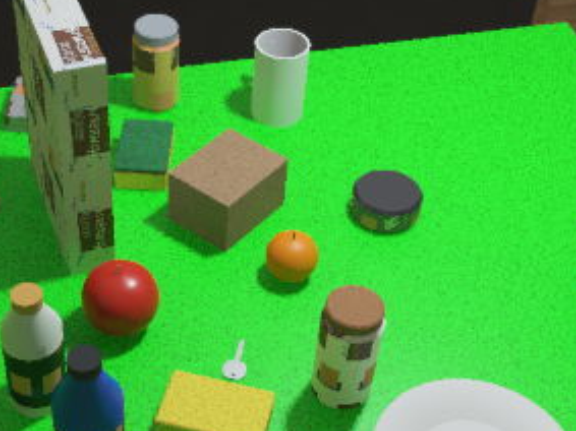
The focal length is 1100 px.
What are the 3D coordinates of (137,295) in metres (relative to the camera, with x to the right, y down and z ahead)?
(-0.157, 0.083, 1.128)

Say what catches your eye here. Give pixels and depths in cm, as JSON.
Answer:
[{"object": "can", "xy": [385, 200], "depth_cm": 132.0}, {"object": "sponge", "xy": [143, 155], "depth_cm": 134.9}, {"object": "jar", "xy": [347, 346], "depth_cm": 105.2}]

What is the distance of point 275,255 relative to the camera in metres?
1.223

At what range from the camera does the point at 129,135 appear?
4.517 feet

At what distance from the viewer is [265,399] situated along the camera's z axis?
3.555ft

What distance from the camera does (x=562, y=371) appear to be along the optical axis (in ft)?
3.901

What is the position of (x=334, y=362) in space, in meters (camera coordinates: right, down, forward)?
(0.046, 0.145, 1.073)

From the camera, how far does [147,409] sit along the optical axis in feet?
3.615

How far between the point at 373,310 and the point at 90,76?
355 mm

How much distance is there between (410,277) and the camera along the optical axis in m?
1.276

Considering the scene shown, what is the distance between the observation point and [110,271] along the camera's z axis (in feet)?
3.729

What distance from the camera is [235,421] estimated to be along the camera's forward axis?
3.476 ft
